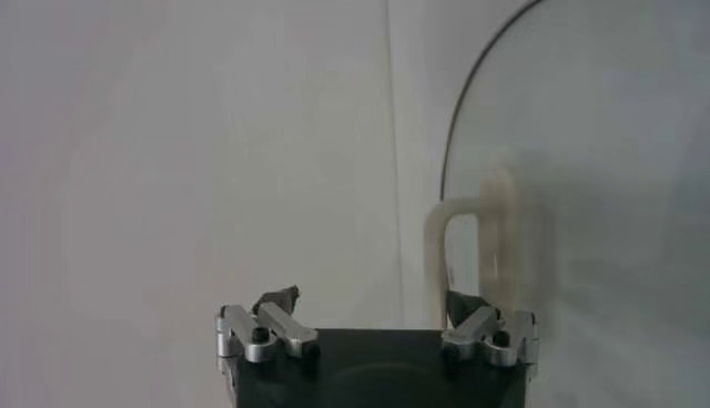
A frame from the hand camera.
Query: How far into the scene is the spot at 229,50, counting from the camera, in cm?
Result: 44.3 cm
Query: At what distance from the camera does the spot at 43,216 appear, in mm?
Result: 449 mm
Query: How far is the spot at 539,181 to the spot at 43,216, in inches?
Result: 21.7 in
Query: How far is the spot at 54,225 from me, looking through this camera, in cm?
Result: 45.3 cm
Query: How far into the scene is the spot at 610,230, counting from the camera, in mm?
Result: 158 mm
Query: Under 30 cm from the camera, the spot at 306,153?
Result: No
